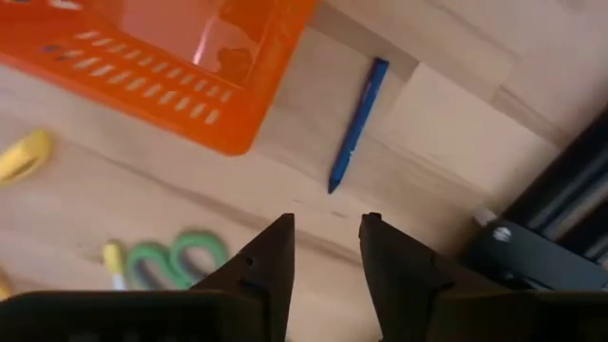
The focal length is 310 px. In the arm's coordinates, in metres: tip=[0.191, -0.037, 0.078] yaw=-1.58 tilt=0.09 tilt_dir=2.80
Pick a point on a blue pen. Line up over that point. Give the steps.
Blue pen: at (381, 65)
Going straight down, the gripper lands at: (323, 141)
Offset right in the picture ~ 0.031 m
Offset up in the picture ~ 0.045 m
Picture right, in the arm's axes = (cos(yaw), sin(yaw)) = (cos(-1.58), sin(-1.58)) = (-0.009, -1.000)
Picture up, in the arm's axes = (-sin(yaw), cos(yaw)) = (1.000, -0.009)
Move = offset right * picture right + offset up * picture up = 0.031 * (-0.009, -1.000) + 0.045 * (1.000, -0.009) = (0.045, -0.031) m
Target = tip + move = (0.191, -0.037) + (0.045, -0.031) = (0.236, -0.068) m
Length of the move = sqrt(0.045**2 + (-0.031)**2) = 0.055 m
Lined up already (within 0.02 m)? 0.055 >= 0.02, so no
